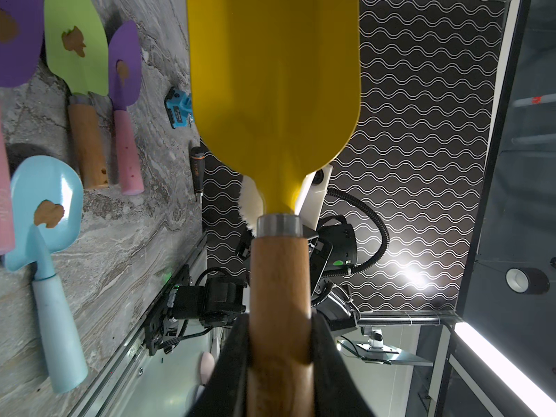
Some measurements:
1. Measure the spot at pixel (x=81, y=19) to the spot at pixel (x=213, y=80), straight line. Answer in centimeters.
26.9 cm
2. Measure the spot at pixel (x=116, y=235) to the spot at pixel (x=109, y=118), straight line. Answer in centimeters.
14.5 cm
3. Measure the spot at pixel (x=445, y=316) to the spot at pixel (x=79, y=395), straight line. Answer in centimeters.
103.9 cm
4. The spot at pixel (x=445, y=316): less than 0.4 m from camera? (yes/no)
No
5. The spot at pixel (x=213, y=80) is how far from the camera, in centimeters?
9.2 cm
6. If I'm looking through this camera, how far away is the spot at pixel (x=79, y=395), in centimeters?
28.4 cm
